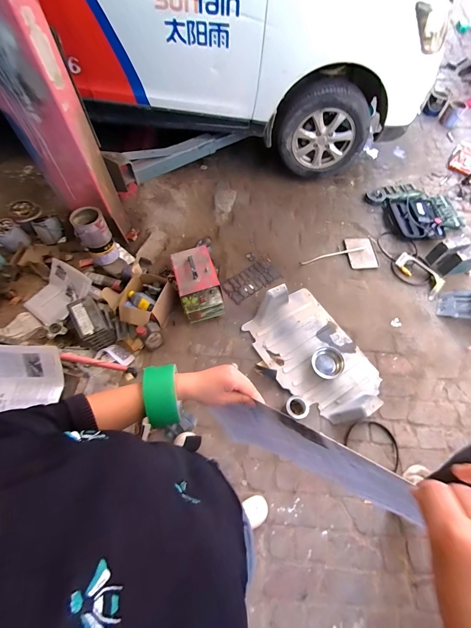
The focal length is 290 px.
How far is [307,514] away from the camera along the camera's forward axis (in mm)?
1273

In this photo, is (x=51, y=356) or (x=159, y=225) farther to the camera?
(x=159, y=225)

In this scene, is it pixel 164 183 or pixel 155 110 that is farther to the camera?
pixel 164 183

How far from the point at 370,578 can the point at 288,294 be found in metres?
1.320

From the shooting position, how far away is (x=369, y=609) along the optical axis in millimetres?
1121

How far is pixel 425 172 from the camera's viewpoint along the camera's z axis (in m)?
2.249

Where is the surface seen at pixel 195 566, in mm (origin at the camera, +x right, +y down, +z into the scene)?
(-34, 214, 246)

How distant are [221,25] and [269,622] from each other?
2627mm

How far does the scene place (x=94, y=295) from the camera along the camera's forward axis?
165.4cm

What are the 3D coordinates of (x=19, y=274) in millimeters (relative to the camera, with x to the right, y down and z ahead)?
(-1323, -244, 1773)

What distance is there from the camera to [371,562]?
1.192m

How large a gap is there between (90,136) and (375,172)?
198.6 centimetres

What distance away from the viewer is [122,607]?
180 mm

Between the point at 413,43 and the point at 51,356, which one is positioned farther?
the point at 413,43

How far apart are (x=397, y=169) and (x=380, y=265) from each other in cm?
97.1

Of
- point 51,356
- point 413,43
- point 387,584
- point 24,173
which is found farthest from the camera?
point 24,173

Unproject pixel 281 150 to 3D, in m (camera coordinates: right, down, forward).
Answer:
(0.319, -1.130, 2.006)

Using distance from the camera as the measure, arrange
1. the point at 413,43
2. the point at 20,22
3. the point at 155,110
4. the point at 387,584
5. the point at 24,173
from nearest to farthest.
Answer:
the point at 20,22 → the point at 387,584 → the point at 413,43 → the point at 155,110 → the point at 24,173

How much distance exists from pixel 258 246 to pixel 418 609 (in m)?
1.873

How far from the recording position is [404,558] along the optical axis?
118.5 centimetres

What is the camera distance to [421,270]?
72.19 inches

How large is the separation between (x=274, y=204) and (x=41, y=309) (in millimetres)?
1676

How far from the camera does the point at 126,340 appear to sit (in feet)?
5.275
